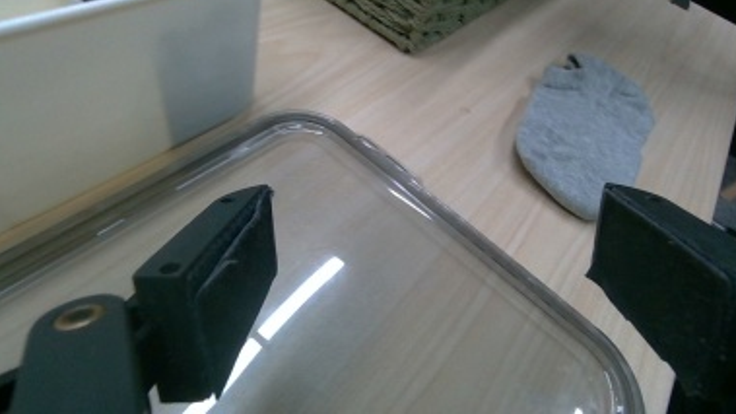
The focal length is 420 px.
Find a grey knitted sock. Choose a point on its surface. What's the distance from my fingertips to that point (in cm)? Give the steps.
Where the fingertips would meet: at (430, 208), depth ≈ 11.4 cm
Grey knitted sock: at (587, 125), depth ≈ 25.9 cm
Forward = object depth - fingertip depth = 25.9 - 11.4 = 14.5 cm
Right of the fingertips ≈ 10.9 cm
Down from the fingertips ≈ -4.2 cm
Straight-line distance = √(forward² + right² + down²) = √(14.5² + 10.9² + (-4.2)²) = 18.6 cm
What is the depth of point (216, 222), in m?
0.077
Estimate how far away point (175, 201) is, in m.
0.168
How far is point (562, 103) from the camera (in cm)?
26.5
